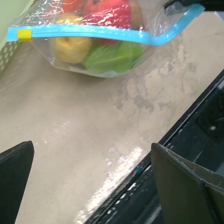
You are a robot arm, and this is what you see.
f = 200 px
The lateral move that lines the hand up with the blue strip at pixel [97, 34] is 0.3cm right.
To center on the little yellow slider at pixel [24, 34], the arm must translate left.
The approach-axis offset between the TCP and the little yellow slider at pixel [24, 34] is 11.1cm.
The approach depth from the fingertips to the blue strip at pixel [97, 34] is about 12.2cm.
